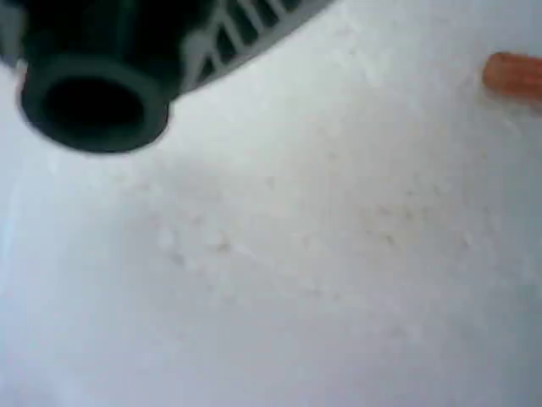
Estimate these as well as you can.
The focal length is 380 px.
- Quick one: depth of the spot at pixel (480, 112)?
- about 6 in
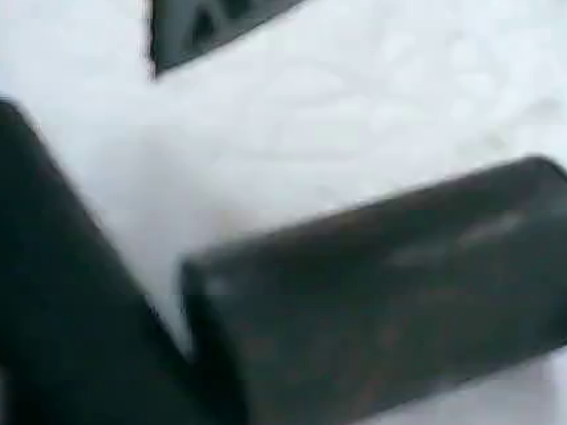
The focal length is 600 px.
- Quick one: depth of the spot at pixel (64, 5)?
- about 5 in
